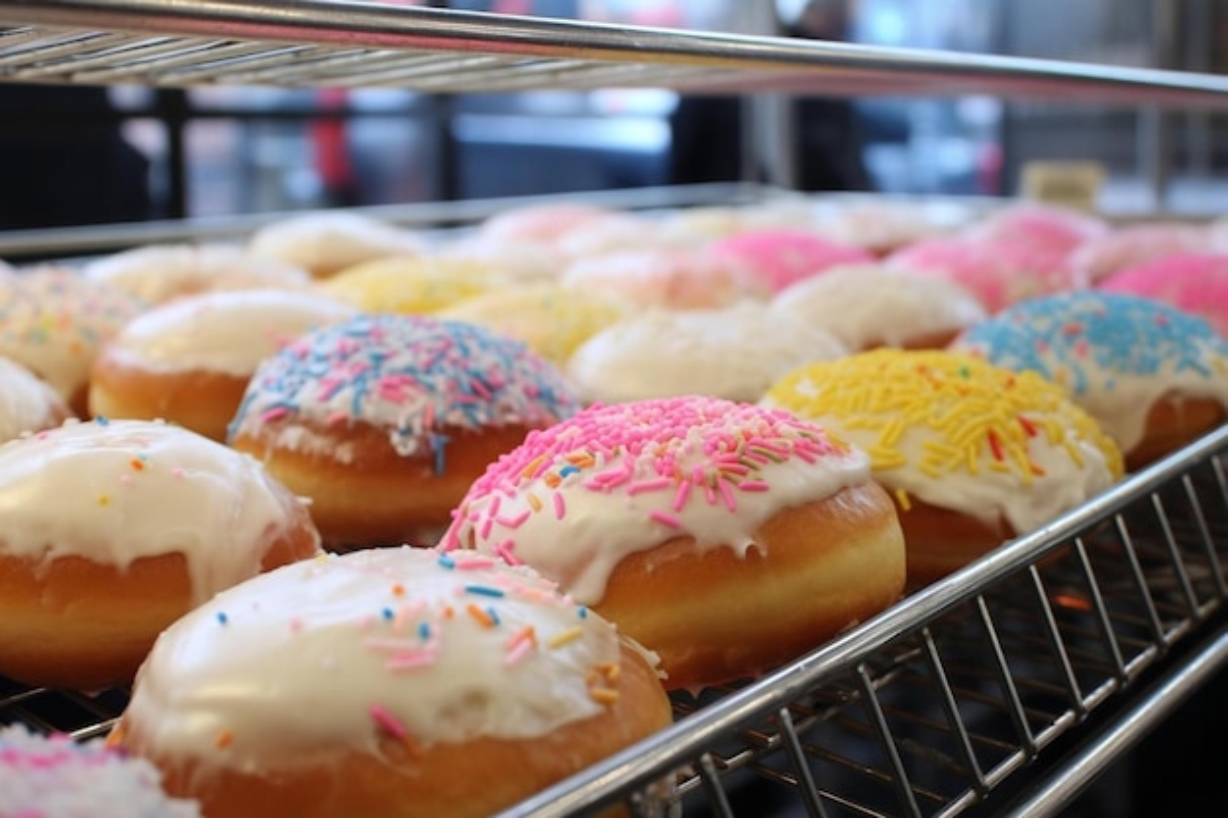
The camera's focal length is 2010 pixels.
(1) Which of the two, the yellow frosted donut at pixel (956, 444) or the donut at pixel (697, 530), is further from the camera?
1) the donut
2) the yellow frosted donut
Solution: 2
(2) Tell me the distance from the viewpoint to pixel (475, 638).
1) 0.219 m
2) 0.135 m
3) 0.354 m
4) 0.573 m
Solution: 3
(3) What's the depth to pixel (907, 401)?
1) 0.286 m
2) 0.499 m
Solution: 2
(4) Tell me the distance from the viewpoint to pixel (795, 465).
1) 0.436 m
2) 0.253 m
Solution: 1
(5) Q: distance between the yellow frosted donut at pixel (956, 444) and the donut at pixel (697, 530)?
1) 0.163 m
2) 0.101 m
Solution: 2
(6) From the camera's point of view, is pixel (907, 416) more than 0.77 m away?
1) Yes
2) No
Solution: 2
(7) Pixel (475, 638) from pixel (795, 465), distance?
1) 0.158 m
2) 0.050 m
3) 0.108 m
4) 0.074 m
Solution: 3
